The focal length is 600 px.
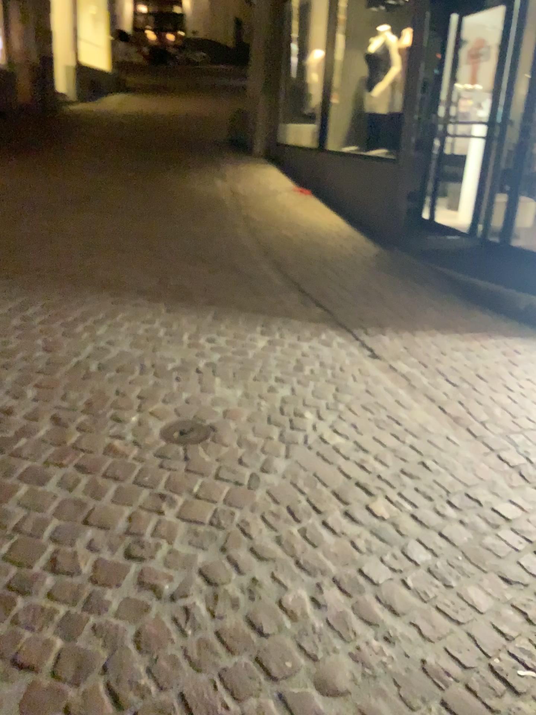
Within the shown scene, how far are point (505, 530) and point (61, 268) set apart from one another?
2977 mm

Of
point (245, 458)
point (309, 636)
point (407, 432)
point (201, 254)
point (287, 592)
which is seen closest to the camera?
point (309, 636)

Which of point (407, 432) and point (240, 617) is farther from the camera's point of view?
point (407, 432)

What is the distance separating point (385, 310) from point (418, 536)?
2174mm

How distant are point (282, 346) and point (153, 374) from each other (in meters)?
0.81

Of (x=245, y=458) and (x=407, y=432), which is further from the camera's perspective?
(x=407, y=432)

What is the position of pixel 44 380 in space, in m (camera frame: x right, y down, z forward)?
(-0.93, 0.13, 2.51)

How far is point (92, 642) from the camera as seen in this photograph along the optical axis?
4.67 feet

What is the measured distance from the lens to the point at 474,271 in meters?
4.72

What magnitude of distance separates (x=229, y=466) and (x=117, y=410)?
0.54 metres

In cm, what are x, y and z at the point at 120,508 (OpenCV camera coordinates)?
(-46, 49, 186)

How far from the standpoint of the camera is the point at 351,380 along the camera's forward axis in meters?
2.99

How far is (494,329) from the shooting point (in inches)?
148

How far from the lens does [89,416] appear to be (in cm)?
231

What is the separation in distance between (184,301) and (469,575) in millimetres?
2323

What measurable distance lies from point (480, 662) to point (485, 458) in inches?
42.0

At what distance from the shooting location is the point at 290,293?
4.07 metres

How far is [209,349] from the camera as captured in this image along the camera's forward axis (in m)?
3.06

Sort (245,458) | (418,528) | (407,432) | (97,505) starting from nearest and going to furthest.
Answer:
1. (97,505)
2. (418,528)
3. (245,458)
4. (407,432)

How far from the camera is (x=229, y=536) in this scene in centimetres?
183

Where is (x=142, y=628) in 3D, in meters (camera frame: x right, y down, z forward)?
(-0.31, 0.69, 1.48)

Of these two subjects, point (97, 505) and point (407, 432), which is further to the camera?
point (407, 432)

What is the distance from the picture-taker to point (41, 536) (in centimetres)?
171
